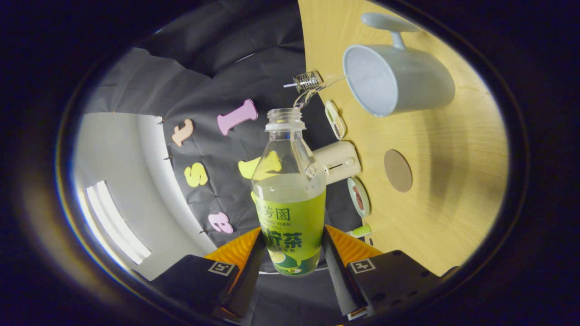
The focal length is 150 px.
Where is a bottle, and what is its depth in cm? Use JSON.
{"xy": [288, 178], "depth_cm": 9.8}
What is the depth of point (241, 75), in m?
0.723
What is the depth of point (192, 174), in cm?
89.8
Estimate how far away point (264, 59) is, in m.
0.667
